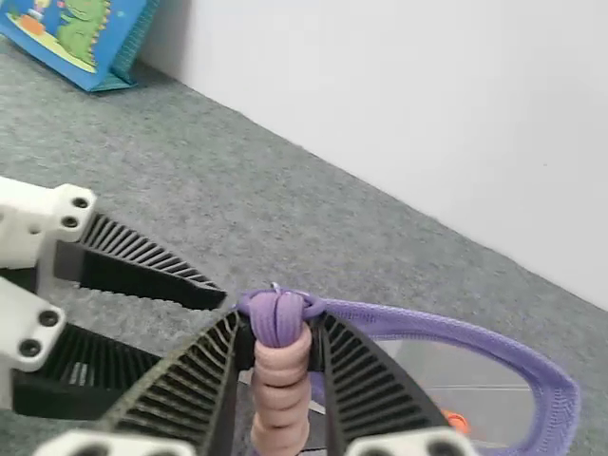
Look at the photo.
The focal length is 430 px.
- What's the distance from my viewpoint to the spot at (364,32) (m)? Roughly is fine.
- About 0.51 m.
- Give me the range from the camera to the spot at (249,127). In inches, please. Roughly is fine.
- About 24 in.
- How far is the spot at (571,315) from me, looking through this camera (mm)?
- About 476 mm.
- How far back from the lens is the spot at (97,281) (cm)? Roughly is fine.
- About 18 cm.
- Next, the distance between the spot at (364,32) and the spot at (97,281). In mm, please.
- About 437 mm.
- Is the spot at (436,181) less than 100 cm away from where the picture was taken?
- Yes.
